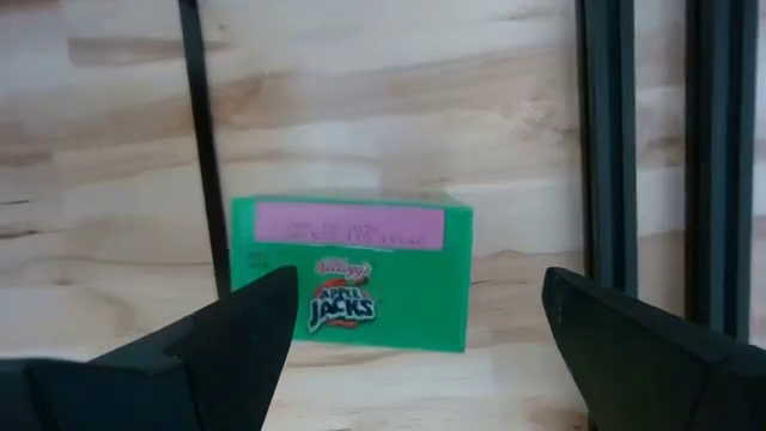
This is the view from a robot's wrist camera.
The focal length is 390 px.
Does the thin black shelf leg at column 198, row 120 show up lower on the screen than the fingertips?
No
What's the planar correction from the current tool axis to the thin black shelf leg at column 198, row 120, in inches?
Left by 5 inches; up by 1 inch
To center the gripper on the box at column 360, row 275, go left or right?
Left
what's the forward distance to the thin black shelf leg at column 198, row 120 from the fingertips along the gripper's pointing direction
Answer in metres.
0.15 metres
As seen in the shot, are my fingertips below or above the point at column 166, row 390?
Above
